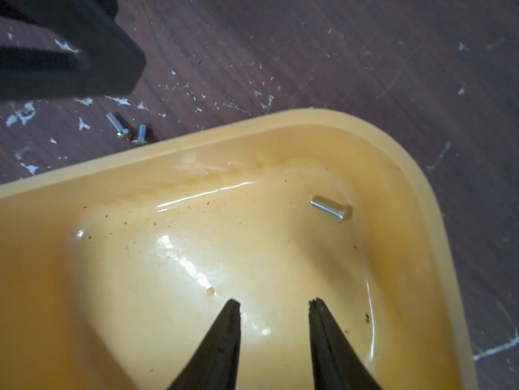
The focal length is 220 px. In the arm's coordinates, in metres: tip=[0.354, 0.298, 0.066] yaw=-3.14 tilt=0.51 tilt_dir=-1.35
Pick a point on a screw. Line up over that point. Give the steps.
Screw: at (123, 132)
Spot straight below the gripper: (281, 275)
Gap right in the picture ≈ -0.116 m
Gap up in the picture ≈ 0.092 m
Picture right, in the arm's axes = (cos(yaw), sin(yaw)) = (cos(-3.14), sin(-3.14)) = (-1.000, -0.002)
Picture up, in the arm's axes = (-sin(yaw), cos(yaw)) = (0.002, -1.000)
Move = gap right * picture right + gap up * picture up = -0.116 * (-1.000, -0.002) + 0.092 * (0.002, -1.000) = (0.116, -0.092) m
Target = tip + move = (0.354, 0.298) + (0.116, -0.092) = (0.470, 0.206) m
Distance to move = sqrt(0.116^2 + (-0.092)^2) = 0.148 m
Lined up already (within 0.02 m)? 0.148 >= 0.02, so no
